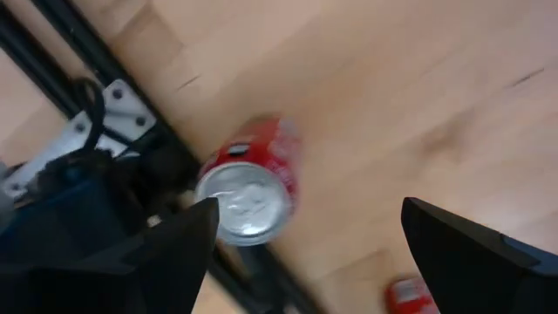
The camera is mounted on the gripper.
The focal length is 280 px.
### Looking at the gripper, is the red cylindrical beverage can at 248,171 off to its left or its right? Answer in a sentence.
Pretty sure it's left.

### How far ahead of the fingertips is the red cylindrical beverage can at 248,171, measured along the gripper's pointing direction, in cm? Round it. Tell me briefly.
Still 6 cm.

